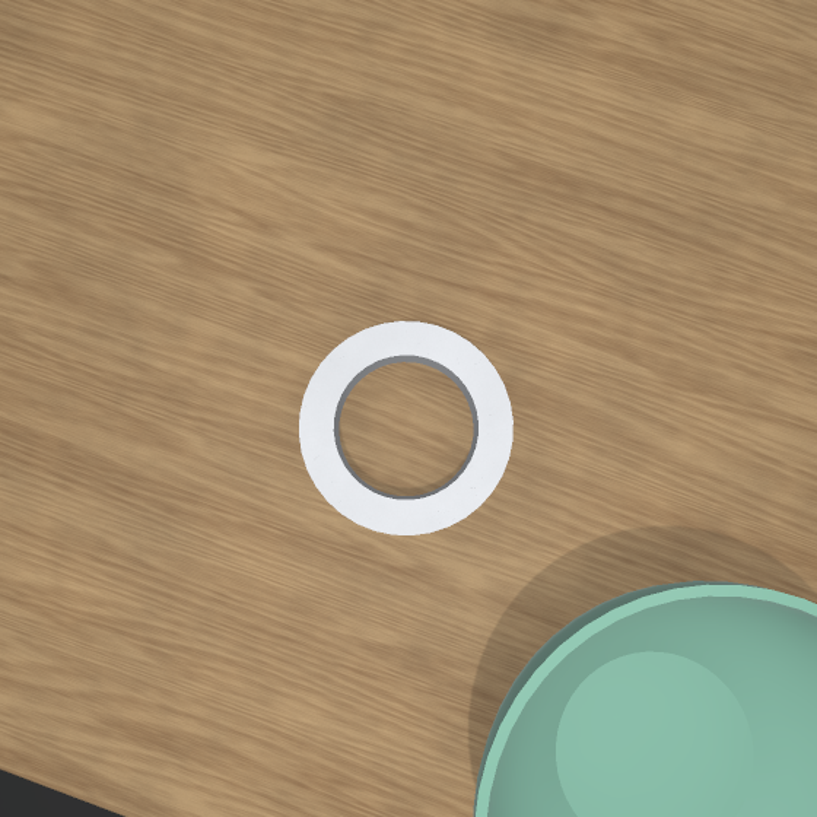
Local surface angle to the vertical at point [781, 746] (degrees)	51
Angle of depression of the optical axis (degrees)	86
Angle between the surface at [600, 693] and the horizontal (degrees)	0
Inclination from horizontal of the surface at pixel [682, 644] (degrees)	39
